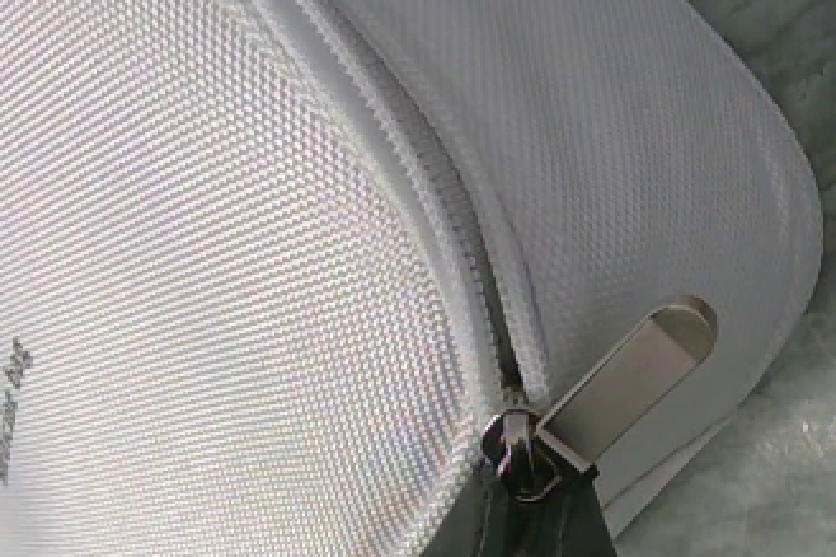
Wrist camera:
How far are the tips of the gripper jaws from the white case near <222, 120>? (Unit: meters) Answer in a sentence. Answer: Measured from the fingertips, the white case near <222, 120> is 0.068 meters away.
